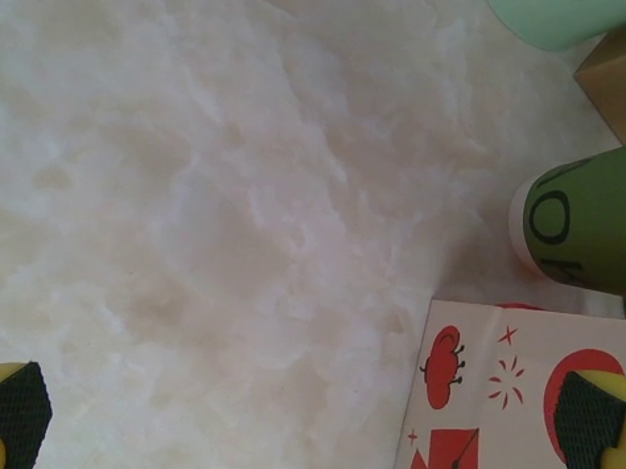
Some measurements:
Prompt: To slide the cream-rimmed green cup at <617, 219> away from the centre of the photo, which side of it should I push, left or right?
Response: Left

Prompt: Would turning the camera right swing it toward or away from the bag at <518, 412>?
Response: Toward

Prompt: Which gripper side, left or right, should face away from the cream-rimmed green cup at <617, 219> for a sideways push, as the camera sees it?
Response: Left

